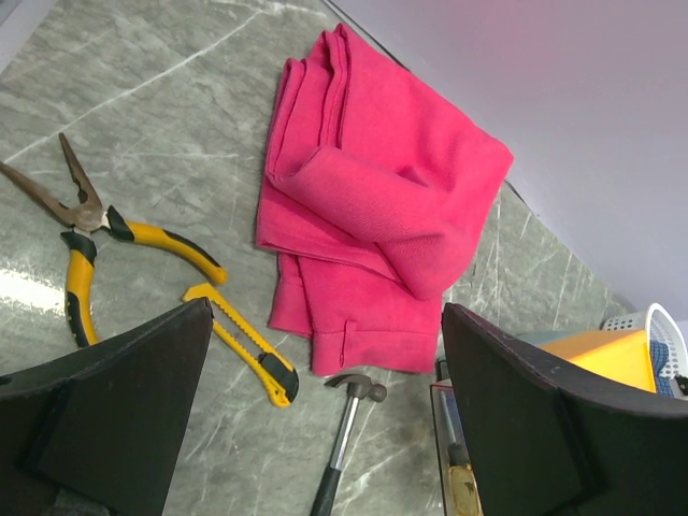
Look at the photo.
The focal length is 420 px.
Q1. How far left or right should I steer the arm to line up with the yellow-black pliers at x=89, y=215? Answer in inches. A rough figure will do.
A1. Left 6 in.

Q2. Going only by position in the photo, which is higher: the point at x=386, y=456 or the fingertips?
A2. The fingertips.

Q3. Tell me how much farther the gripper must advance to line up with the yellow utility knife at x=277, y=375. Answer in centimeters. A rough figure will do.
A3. 7 cm.

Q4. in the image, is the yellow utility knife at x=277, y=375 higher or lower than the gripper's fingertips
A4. Lower.

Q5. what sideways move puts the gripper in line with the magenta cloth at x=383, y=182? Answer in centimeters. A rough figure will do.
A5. Right 4 cm.

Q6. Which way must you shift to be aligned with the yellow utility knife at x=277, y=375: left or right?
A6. Left.

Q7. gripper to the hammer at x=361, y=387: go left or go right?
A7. Right.

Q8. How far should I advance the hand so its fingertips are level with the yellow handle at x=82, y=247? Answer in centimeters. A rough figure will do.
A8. 10 cm.

